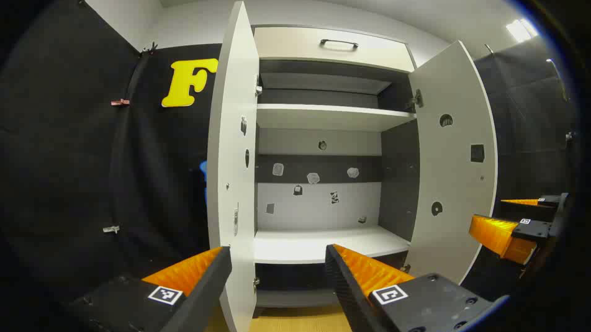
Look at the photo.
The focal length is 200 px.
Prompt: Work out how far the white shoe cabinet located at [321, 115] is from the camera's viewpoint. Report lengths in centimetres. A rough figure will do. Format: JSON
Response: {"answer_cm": 56}

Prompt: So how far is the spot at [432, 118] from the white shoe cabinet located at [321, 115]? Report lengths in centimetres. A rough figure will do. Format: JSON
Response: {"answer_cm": 33}

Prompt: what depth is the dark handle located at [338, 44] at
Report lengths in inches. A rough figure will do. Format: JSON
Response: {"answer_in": 20}

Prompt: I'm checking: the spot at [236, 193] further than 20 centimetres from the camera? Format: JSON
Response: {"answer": true}

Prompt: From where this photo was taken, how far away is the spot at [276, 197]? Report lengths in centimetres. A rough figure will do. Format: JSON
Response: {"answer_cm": 73}

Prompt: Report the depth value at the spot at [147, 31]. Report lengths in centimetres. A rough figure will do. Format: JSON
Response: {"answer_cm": 79}

